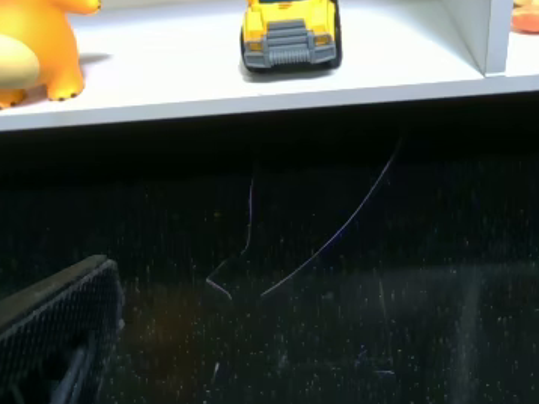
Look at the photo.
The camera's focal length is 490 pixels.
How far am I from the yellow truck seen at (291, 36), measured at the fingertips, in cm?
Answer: ~23.3 centimeters
